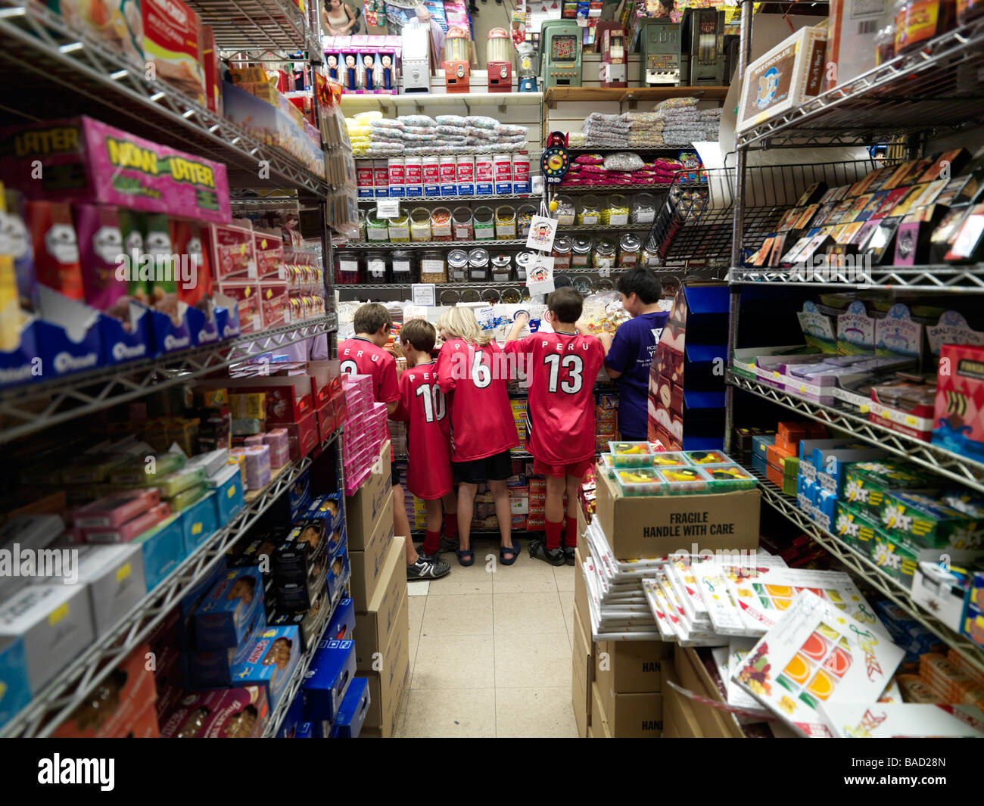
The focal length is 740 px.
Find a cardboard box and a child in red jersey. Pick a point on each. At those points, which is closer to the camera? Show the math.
Cardboard box: at (676, 521), depth ≈ 179.9 cm
Child in red jersey: at (559, 412), depth ≈ 333.1 cm
Comparison: 179.9 < 333.1
Closer to the camera: cardboard box
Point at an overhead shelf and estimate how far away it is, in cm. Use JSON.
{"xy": [630, 92], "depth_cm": 401.7}
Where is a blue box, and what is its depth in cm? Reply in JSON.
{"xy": [229, 609], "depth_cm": 140.0}
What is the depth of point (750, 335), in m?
2.053
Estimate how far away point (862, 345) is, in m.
1.751
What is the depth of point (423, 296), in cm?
404.7
